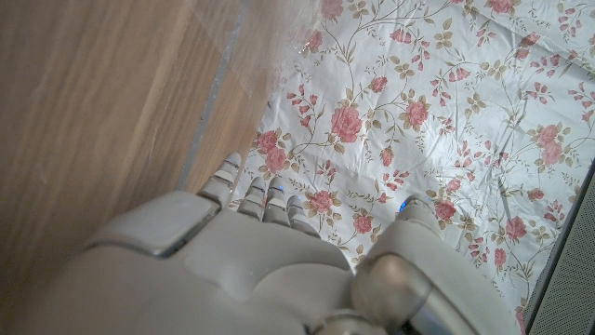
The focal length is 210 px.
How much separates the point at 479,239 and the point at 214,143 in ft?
2.203

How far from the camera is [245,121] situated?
38.2cm

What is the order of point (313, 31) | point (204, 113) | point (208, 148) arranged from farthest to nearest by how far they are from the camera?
point (313, 31), point (208, 148), point (204, 113)

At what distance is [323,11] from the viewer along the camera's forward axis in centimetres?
51.3

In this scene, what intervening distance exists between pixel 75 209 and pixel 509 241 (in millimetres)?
857

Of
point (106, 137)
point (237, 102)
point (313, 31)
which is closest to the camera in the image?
point (106, 137)

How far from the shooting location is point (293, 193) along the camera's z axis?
1.790 feet

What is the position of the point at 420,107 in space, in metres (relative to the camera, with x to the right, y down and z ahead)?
(0.303, -0.157, 0.526)

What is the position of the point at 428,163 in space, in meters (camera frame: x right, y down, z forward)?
(0.323, -0.026, 0.527)

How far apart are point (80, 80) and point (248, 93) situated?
0.828 feet

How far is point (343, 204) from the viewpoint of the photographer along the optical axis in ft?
1.832

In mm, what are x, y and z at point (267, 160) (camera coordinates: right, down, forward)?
(-89, -33, 535)

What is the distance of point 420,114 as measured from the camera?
525 mm

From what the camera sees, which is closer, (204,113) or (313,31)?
(204,113)

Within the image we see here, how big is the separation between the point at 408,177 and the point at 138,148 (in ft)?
1.816

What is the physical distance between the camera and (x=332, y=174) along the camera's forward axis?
21.30 inches

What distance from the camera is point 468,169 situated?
0.541 m

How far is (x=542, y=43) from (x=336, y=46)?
526 mm

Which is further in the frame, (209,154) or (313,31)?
(313,31)

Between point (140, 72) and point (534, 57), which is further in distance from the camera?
point (534, 57)

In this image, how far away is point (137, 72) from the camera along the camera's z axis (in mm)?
132

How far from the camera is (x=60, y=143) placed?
4.15 inches

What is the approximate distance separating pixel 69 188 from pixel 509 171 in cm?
81.3
